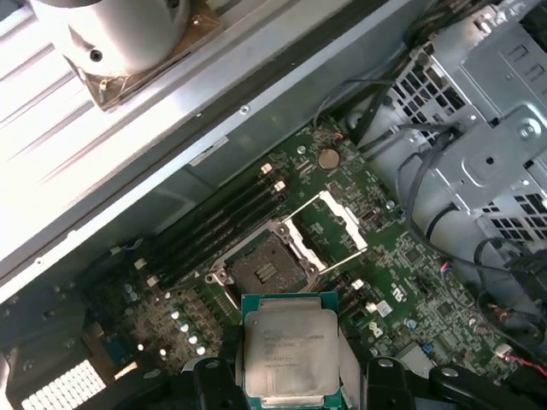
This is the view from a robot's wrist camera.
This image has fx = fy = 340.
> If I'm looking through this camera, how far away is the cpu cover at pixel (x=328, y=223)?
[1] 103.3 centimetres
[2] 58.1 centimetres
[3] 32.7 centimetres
[3] 32.7 centimetres
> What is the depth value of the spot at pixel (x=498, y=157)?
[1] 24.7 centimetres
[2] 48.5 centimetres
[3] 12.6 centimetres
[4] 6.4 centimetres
[1] 24.7 centimetres
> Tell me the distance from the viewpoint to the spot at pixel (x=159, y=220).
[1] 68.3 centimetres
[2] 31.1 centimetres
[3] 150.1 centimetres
[2] 31.1 centimetres
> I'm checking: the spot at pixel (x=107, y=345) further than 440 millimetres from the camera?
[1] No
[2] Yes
[1] No
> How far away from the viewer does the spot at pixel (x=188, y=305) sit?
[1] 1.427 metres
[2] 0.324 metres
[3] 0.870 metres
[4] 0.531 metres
[2] 0.324 metres
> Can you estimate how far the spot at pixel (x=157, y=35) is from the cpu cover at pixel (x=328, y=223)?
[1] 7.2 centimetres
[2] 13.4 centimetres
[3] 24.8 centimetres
[3] 24.8 centimetres
